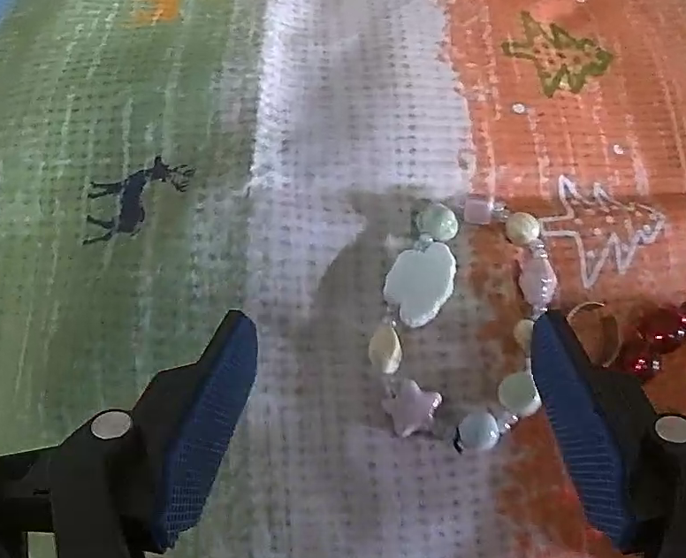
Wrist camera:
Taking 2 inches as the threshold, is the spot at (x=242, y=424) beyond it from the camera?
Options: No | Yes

Yes

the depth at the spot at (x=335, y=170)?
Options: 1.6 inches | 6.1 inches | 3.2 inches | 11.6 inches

6.1 inches

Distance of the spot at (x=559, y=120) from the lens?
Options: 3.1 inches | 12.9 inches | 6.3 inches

6.3 inches

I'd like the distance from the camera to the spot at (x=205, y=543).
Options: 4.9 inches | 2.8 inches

4.9 inches

